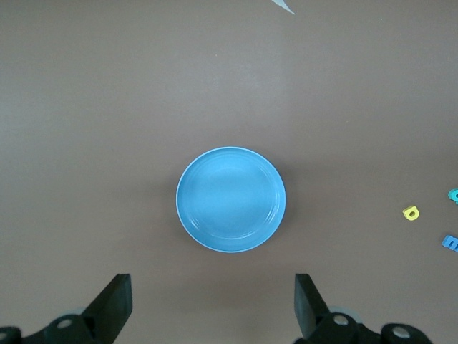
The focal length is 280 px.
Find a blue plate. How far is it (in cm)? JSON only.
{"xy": [231, 196], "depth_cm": 51.6}
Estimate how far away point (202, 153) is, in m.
0.507
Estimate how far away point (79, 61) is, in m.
0.480
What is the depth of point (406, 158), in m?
0.507
